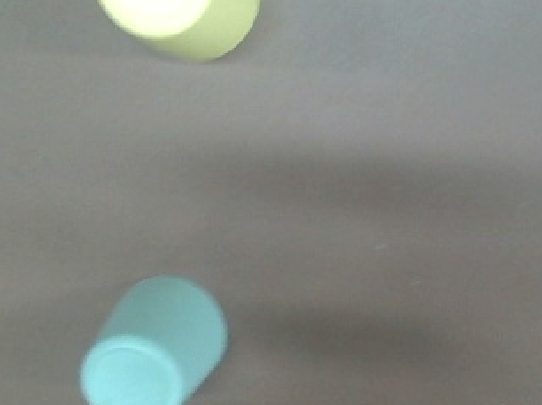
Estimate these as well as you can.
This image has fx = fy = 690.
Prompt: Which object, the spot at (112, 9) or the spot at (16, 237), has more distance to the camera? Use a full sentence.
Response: Comparing the spot at (16, 237) and the spot at (112, 9), the more distant object is the spot at (16, 237).

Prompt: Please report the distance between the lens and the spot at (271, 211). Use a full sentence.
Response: From where the picture was taken, the spot at (271, 211) is about 16.9 inches away.

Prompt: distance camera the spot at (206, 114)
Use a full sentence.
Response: In this image, the depth of the spot at (206, 114) is roughly 16.7 inches.

